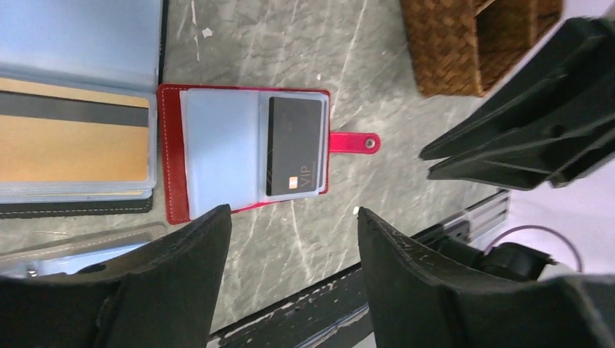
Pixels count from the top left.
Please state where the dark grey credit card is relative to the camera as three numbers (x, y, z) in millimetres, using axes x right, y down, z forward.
(-10, -54, 276)
